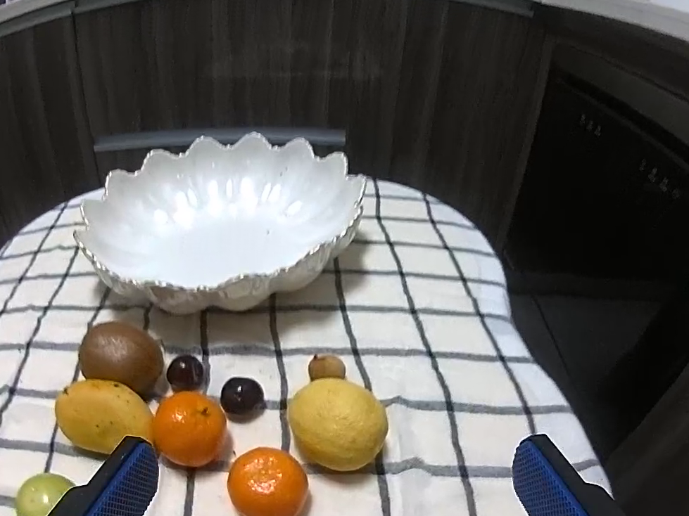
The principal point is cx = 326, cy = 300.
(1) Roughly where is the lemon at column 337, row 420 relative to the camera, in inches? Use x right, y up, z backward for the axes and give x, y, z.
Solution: (0.1, -2.4, -9.4)
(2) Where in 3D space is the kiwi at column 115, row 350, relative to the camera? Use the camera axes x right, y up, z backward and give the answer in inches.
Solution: (-6.0, -1.0, -10.7)
